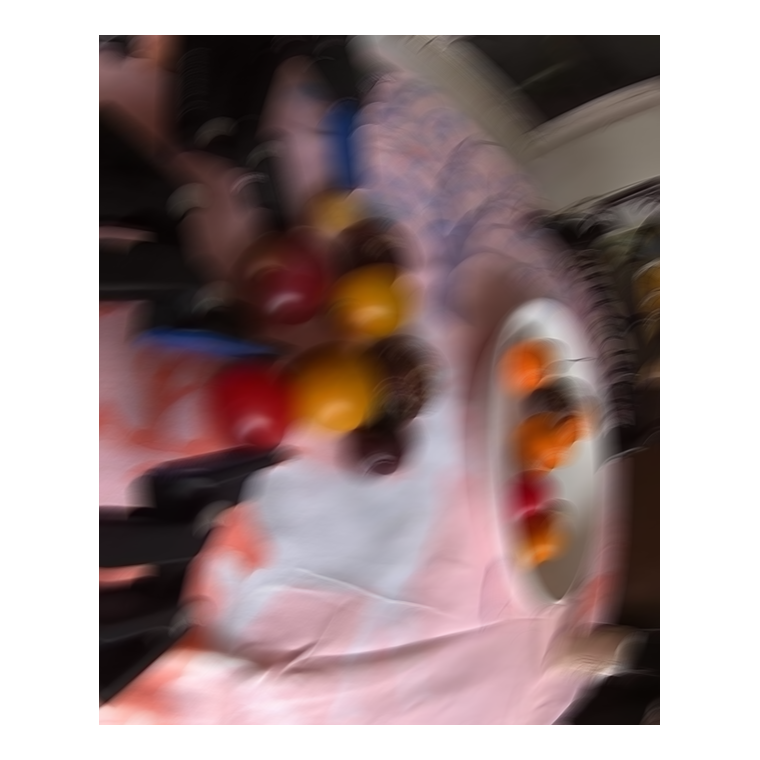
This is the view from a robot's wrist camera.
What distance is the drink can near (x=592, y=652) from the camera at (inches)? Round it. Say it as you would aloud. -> Nine inches
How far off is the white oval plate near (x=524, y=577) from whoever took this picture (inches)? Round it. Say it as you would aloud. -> Six inches
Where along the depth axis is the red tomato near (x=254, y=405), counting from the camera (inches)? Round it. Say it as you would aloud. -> Four inches
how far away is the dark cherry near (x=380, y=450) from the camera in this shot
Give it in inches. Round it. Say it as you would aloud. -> Five inches
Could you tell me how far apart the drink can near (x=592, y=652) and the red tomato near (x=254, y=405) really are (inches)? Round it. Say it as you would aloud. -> Seventeen inches
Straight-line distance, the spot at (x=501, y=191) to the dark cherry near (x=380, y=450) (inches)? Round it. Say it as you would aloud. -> Eighteen inches
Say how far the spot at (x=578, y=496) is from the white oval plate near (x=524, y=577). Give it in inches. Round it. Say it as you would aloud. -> Seven inches
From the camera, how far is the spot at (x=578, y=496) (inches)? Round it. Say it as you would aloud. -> Twelve inches
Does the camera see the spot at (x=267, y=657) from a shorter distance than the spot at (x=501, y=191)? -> Yes
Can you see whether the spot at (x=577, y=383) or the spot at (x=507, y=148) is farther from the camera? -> The spot at (x=507, y=148)
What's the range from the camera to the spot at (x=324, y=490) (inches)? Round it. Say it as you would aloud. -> Five inches
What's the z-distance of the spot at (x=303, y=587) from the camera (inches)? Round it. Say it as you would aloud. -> Five inches
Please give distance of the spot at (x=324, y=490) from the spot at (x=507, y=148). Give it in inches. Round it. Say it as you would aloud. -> Fifty-six inches
